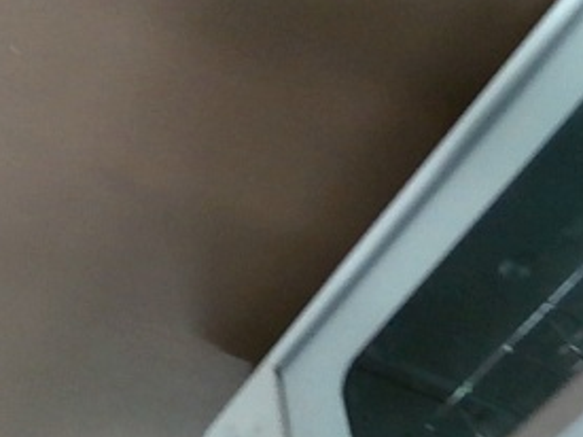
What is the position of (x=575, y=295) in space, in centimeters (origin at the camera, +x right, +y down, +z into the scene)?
(12.1, 3.3, 35.0)

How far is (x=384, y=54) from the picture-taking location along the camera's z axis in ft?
1.048

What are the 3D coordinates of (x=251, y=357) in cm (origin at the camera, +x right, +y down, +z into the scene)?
(-2.0, 6.8, 40.1)

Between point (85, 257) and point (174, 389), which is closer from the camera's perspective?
point (85, 257)

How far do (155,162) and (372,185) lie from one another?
93 millimetres

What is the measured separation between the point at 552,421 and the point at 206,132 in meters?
0.195

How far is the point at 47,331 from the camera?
0.375 m

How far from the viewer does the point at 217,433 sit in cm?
37.0

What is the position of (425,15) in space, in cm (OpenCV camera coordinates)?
(5.1, -7.7, 31.2)

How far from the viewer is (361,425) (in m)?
0.296

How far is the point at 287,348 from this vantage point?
35.1cm

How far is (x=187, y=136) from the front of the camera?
0.328 meters

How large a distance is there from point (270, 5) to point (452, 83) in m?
0.082

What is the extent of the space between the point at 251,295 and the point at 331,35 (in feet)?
0.426

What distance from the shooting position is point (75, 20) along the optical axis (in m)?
0.294

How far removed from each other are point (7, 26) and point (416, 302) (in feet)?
0.586

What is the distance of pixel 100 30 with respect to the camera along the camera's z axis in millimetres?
298

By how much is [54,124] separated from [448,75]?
157mm

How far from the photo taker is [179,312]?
37.9 cm
